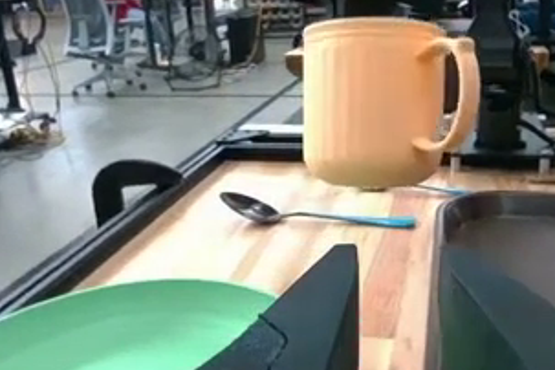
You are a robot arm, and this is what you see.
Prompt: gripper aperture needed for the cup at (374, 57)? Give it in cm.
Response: 9.7 centimetres

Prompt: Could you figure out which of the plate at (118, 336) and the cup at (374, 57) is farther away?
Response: the plate

